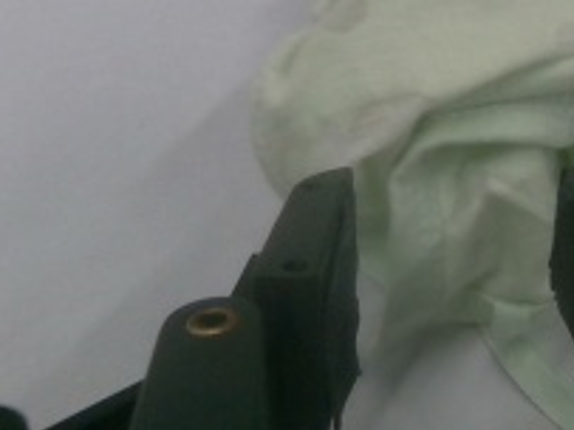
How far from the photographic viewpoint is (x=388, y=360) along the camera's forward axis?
129mm

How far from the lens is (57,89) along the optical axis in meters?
0.174

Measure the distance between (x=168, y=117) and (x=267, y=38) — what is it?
0.038 m

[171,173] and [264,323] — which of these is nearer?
[264,323]

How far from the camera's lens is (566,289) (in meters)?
0.084

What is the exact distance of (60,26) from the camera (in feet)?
0.611

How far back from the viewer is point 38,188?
158mm

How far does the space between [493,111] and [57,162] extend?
0.365 ft

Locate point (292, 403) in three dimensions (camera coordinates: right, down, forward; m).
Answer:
(0.001, 0.022, 0.074)

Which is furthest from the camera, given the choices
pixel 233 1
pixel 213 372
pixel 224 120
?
pixel 233 1

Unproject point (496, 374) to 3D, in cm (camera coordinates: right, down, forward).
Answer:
(4.4, 3.4, 12.6)

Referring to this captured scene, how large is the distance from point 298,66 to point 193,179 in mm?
53

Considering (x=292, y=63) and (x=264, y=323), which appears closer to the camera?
(x=264, y=323)

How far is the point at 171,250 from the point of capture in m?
0.147

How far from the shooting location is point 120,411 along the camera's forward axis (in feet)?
0.228

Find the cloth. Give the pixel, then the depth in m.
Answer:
[533,55], 0.089 m

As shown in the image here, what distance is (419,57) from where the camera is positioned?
9.6cm
